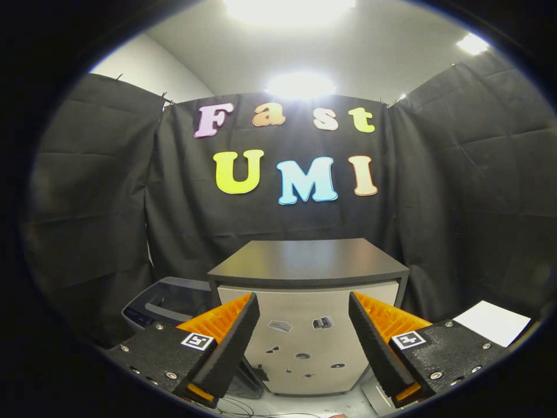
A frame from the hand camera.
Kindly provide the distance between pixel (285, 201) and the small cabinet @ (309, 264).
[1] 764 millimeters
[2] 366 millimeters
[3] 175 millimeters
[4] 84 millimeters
1
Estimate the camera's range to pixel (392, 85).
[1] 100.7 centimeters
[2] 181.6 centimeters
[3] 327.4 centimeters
2
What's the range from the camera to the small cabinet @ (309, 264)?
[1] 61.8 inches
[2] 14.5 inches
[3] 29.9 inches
2
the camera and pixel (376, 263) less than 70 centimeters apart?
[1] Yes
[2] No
1
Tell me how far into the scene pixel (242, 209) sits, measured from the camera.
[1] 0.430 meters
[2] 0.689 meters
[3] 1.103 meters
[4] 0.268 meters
3
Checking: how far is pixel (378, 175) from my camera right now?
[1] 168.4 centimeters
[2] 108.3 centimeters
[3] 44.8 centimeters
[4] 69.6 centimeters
2
